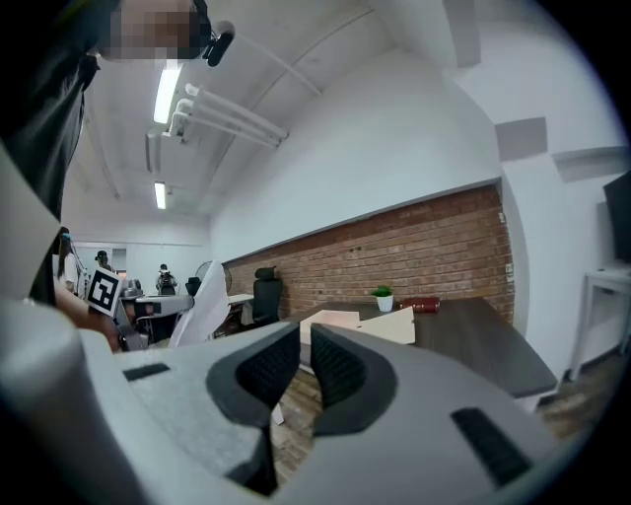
**Question:** Please verify whether the lens is less than 0.5m from the spot at pixel 398,196. Return a boolean.
**Answer:** False

**Question:** Is the spot at pixel 287,284 farther from the camera than the spot at pixel 359,169, or is it the other way around?
**Answer:** The spot at pixel 287,284.

**Question:** Which one's further back, the spot at pixel 295,262 or the spot at pixel 361,241?
**Answer:** It would be the spot at pixel 295,262.

**Question:** From where this photo was taken, how far away is the spot at pixel 186,153?
**Answer:** About 1.53m from the camera.

**Question:** Find the depth of the spot at pixel 280,226.
**Answer:** Maybe 1.68m.

**Question:** Can you estimate how far the spot at pixel 361,241 is from the spot at pixel 280,226?
**Answer:** Close to 0.93m.

